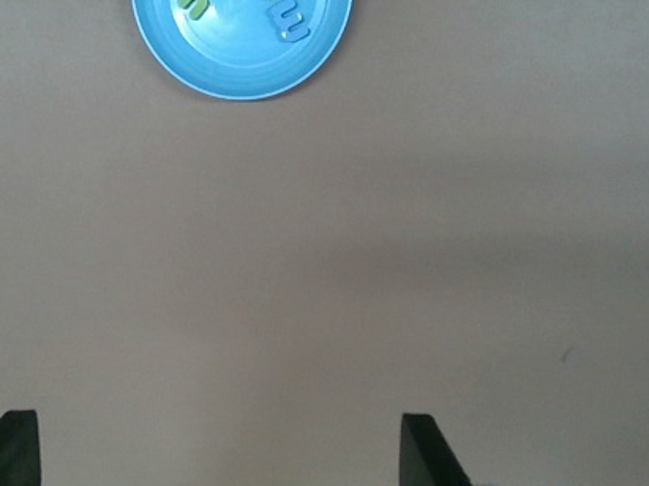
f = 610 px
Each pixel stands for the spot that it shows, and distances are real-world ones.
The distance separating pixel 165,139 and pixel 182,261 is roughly 124 millimeters.
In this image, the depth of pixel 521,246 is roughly 643 millimeters.
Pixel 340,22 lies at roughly 546 millimeters from the camera.
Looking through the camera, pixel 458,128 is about 606 millimeters away.
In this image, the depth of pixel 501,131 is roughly 611 millimeters.
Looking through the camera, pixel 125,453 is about 664 millimeters away.
